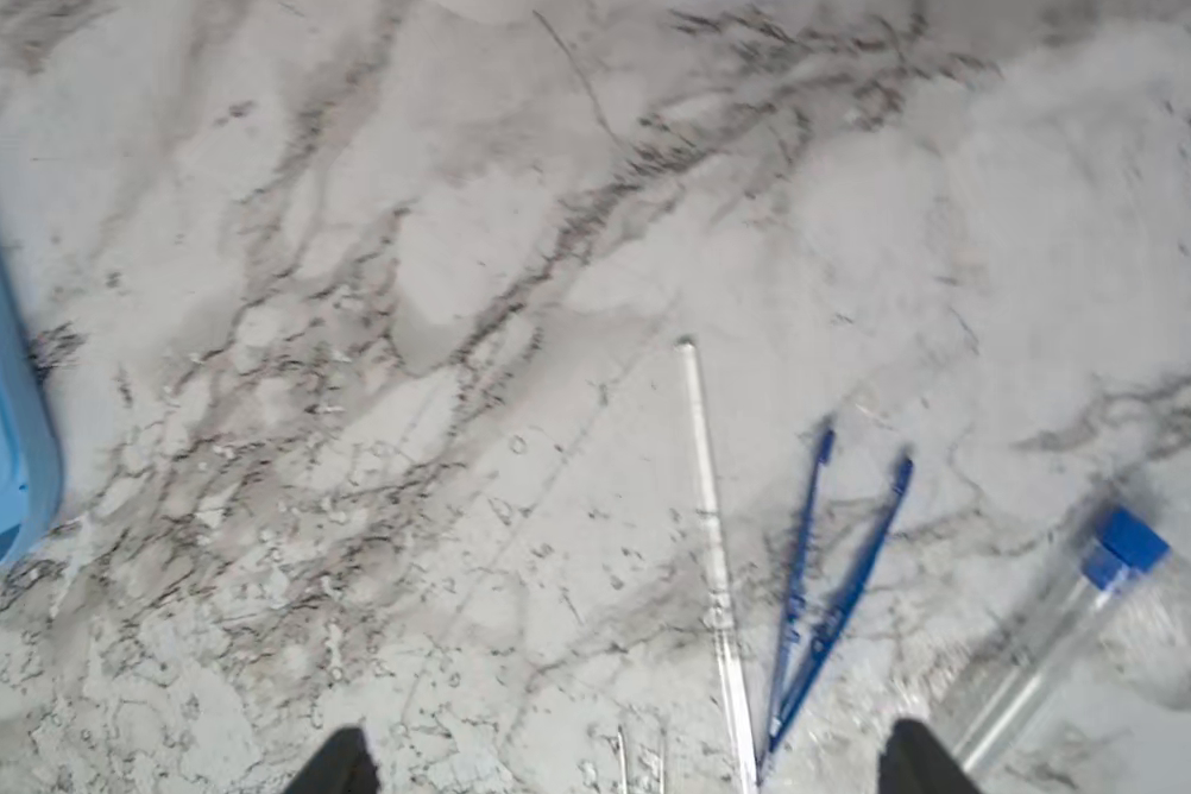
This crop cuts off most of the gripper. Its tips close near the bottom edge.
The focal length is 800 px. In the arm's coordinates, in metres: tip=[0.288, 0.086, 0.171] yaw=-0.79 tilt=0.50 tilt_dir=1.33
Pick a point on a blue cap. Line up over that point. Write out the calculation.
Blue cap: pixel (1126, 552)
Going straight down, the gripper lands at: (746, 467)
Error right in the picture: about 0.102 m
Error up in the picture: about -0.012 m
Picture right, in the arm's axes = (cos(yaw), sin(yaw)) = (cos(-0.79), sin(-0.79)) = (0.704, -0.710)
Picture up, in the arm's axes = (-sin(yaw), cos(yaw)) = (0.710, 0.704)
Move = error right * picture right + error up * picture up = 0.102 * (0.704, -0.710) + (-0.012) * (0.710, 0.704) = (0.063, -0.081) m
Goal = tip + move = (0.288, 0.086) + (0.063, -0.081) = (0.351, 0.005) m
Length of the move = sqrt(0.063^2 + (-0.081)^2) = 0.103 m
Already lined up (within 0.02 m)? 0.103 >= 0.02, so no
